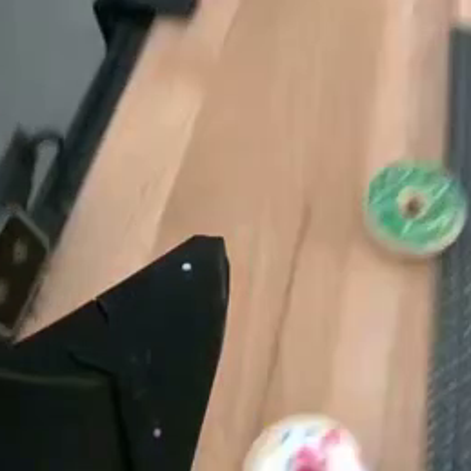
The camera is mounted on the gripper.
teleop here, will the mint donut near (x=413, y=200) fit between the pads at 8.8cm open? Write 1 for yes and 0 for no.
1
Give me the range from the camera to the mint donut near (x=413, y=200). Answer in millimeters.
I'd estimate 283mm.
